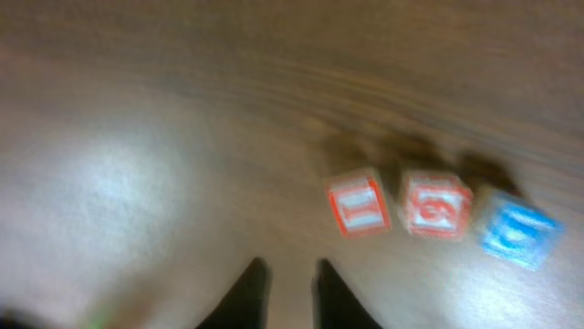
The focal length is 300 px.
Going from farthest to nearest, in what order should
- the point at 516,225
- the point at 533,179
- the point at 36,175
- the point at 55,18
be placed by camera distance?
the point at 36,175 > the point at 55,18 > the point at 533,179 > the point at 516,225

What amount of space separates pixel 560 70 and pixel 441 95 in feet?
0.20

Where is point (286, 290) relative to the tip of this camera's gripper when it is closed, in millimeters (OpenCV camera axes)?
(-2, 67, 143)

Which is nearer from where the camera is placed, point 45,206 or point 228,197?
point 228,197

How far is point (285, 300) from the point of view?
24.1cm

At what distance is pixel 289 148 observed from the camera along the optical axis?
0.20 meters

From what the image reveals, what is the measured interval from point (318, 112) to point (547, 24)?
0.13 meters

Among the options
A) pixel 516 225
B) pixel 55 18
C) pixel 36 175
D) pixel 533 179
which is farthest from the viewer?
pixel 36 175

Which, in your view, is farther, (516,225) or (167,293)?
(167,293)

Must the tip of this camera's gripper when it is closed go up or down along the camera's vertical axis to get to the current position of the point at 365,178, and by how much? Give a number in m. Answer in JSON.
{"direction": "up", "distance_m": 0.025}

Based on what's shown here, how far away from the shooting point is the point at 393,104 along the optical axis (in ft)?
0.60

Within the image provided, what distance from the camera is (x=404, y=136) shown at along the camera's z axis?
0.18 m

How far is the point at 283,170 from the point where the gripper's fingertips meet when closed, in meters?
0.12

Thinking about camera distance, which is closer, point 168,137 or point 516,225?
point 516,225

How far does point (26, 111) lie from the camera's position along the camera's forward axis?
0.25m

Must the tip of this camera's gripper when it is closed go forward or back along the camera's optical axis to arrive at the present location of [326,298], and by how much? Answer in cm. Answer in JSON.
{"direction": "back", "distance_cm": 2.1}

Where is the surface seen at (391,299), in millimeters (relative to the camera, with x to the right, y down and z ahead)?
(76, 101, 219)

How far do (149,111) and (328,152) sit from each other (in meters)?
0.14

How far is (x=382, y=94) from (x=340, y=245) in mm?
109

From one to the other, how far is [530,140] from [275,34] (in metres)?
0.17

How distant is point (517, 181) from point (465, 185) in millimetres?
29

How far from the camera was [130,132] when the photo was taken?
0.754ft

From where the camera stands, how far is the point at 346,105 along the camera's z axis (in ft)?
0.62

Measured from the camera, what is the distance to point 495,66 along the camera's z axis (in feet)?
0.54

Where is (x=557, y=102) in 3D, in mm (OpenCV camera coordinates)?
(149, -34, 163)

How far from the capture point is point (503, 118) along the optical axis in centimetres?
17.1

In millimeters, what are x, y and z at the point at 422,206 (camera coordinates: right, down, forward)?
(72, 23, 161)
